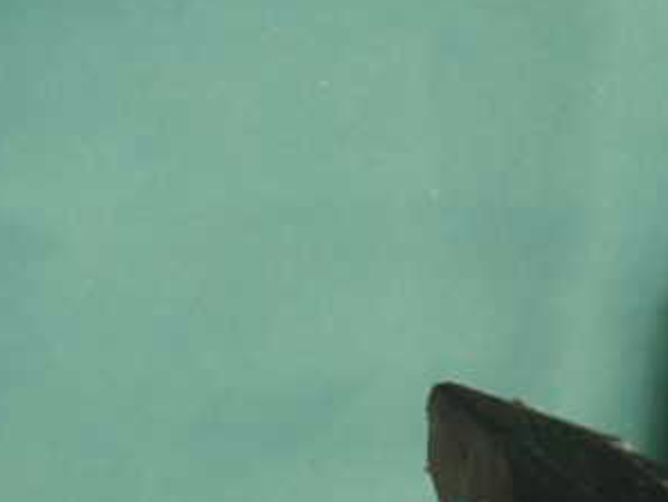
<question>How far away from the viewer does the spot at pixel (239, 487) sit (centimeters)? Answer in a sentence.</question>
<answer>It's 39.0 centimeters away.</answer>
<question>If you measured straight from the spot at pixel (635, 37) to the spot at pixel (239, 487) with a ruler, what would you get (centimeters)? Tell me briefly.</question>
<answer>~15.2 centimeters</answer>
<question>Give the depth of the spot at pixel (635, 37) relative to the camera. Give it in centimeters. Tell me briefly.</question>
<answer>Approximately 36.4 centimeters.</answer>
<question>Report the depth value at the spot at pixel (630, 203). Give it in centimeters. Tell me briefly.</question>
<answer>Roughly 37.6 centimeters from the viewpoint.</answer>
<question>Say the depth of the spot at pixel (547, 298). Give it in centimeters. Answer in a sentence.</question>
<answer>That's 38.1 centimeters.</answer>
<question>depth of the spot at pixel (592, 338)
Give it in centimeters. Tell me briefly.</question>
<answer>Close to 38.5 centimeters.</answer>
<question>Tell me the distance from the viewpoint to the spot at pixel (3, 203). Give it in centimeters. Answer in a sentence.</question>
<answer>It's 36.2 centimeters away.</answer>
